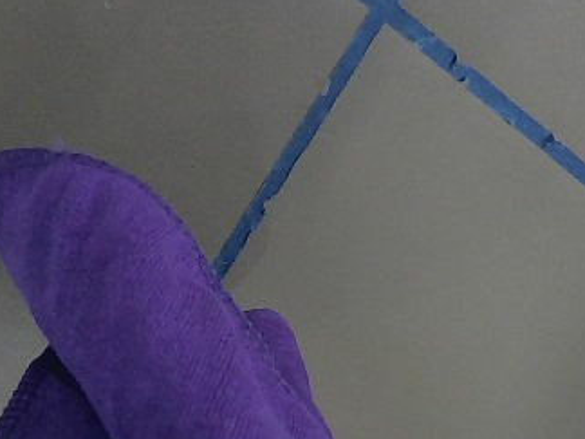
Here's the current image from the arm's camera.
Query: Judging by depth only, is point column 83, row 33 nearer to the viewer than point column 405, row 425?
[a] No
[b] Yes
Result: b
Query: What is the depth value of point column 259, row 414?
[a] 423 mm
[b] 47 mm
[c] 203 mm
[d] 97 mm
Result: c
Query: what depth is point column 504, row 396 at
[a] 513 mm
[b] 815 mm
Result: a
